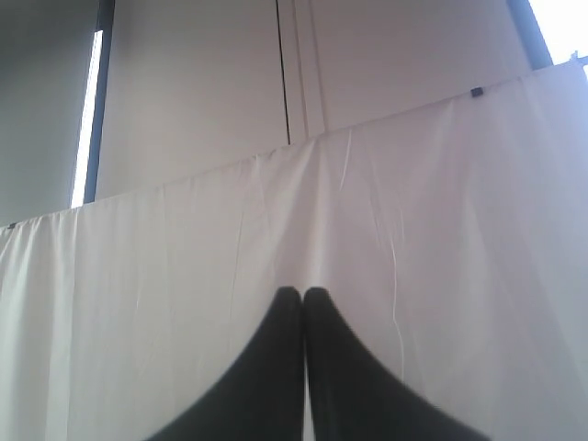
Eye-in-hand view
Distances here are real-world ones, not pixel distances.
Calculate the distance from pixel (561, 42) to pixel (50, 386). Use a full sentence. A string stretched from pixel (561, 42) to pixel (50, 386) would measure 135.7 centimetres.
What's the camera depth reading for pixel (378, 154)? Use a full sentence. The estimated depth of pixel (378, 154) from the camera is 91.6 centimetres.
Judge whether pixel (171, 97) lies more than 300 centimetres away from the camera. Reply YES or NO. NO
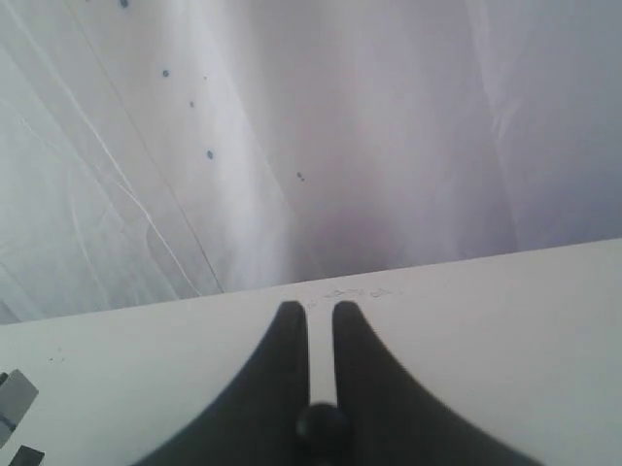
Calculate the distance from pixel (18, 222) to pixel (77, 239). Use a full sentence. A string stretched from pixel (18, 222) to pixel (77, 239) would measure 9.6 centimetres.
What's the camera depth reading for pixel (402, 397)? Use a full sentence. The estimated depth of pixel (402, 397) from the camera is 7.6 centimetres.
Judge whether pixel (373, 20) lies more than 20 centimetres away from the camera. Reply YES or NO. YES
